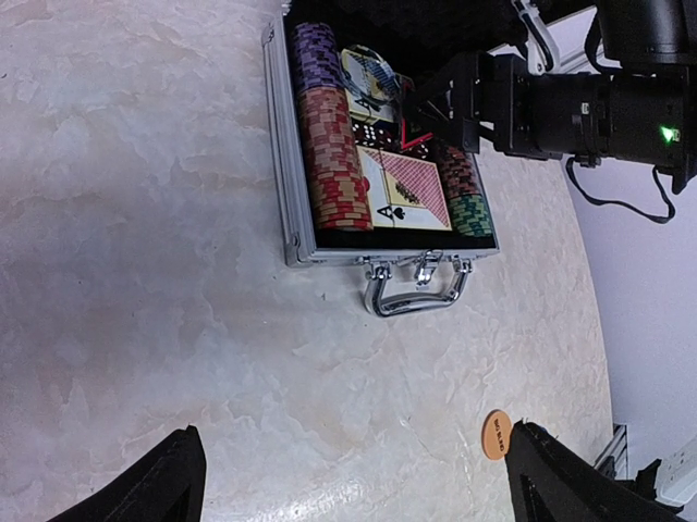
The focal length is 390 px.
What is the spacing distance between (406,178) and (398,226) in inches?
1.82

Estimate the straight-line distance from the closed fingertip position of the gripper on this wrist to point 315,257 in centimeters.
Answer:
14.5

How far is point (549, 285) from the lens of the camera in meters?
0.464

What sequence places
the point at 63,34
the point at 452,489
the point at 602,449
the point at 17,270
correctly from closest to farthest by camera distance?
the point at 17,270, the point at 63,34, the point at 452,489, the point at 602,449

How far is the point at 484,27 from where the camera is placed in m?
0.308

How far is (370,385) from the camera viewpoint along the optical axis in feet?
0.850

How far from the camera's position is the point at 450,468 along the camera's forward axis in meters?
0.282

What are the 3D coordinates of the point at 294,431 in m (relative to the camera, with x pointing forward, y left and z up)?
(0.218, 0.034, -0.103)

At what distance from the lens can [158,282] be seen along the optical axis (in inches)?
7.65

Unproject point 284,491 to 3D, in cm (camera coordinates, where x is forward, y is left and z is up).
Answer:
(20.2, 3.9, -13.9)

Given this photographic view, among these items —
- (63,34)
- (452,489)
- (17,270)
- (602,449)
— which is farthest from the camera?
(602,449)

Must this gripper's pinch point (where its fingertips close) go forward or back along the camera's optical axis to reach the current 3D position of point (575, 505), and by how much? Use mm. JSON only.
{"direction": "back", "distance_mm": 38}

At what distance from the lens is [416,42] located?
0.338m

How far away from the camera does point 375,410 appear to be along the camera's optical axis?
0.839 ft

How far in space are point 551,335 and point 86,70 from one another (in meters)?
0.539

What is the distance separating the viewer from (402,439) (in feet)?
0.860

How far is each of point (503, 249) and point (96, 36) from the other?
43.5 centimetres

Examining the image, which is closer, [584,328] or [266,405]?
[266,405]

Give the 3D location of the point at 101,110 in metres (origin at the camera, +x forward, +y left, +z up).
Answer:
(0.192, 0.154, 0.094)

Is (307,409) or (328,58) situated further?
(328,58)

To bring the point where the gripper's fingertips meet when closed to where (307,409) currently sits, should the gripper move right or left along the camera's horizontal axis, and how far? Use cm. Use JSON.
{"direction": "left", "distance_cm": 2.7}

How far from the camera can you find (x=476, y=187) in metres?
0.323

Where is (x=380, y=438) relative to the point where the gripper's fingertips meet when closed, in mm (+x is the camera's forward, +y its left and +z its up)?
(158, -21, -74)

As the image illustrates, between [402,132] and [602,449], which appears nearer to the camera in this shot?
[402,132]

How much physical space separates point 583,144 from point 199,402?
0.273m

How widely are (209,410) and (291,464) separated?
0.201 feet

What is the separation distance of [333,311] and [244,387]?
0.080m
